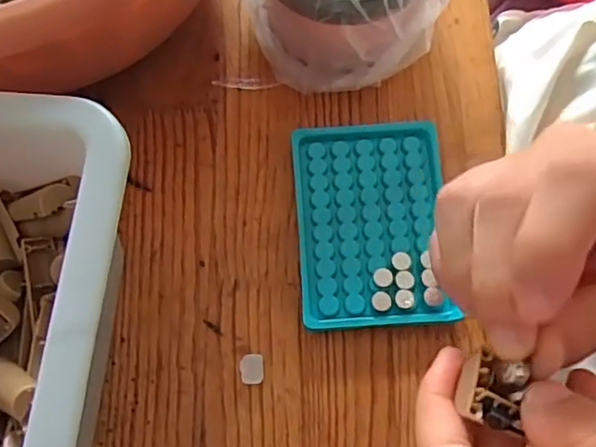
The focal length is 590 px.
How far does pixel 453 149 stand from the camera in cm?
40.4

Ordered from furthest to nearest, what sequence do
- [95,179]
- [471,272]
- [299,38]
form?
[299,38]
[95,179]
[471,272]

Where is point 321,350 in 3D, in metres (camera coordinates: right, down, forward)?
(0.014, 0.077, 0.360)

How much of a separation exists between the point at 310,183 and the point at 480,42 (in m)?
0.169

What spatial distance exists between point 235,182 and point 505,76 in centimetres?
20.3

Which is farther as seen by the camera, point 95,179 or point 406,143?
point 406,143

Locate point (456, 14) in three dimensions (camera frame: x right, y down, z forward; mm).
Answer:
(116, -153, 438)

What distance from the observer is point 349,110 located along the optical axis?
1.347ft

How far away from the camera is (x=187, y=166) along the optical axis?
40.3cm

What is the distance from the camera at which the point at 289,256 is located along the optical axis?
1.244ft

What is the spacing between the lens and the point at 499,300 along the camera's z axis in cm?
15.7

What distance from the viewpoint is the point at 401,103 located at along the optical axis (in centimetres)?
41.2

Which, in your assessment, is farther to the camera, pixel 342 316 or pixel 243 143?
pixel 243 143

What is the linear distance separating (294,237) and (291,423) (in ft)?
0.373

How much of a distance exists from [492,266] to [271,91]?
29.0 cm

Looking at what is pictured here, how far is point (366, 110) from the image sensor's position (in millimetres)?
410

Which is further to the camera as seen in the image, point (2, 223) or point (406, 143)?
point (406, 143)

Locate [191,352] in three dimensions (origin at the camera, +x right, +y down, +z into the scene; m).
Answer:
(-0.065, 0.078, 0.359)

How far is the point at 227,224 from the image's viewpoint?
0.389m

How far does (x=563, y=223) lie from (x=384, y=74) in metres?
0.281

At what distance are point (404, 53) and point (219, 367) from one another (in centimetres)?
23.2

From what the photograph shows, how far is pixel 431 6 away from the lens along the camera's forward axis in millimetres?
373

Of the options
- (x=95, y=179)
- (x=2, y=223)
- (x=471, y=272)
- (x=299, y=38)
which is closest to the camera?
(x=471, y=272)
